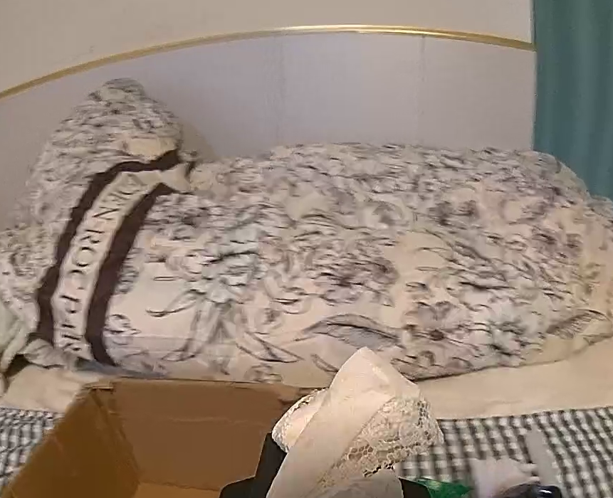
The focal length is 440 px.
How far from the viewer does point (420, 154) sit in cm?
85.0

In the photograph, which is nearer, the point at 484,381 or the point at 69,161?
the point at 484,381

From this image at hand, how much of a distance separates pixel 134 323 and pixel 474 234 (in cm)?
55.0

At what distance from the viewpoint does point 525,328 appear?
0.575m

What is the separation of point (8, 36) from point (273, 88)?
1.052m

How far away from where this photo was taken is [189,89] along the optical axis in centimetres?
123.7

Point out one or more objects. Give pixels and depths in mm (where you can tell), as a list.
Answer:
- open cardboard box [103, 454]: 373 mm
- folded floral duvet [338, 262]: 607 mm
- cream lace-trimmed cloth [345, 489]

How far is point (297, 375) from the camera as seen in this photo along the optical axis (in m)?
0.560

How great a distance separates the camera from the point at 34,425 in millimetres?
509

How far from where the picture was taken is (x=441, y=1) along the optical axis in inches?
42.48

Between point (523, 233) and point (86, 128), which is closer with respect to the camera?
point (523, 233)

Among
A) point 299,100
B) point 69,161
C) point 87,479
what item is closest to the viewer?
point 87,479

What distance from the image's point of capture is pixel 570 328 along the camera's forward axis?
0.586 meters

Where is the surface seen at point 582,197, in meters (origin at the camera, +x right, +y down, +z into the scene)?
(0.544, -0.129, 0.756)

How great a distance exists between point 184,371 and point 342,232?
0.302 m

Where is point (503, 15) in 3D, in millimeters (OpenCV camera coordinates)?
(548, -714, 1063)

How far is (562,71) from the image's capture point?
1119mm

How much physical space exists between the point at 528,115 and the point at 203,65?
0.954 meters
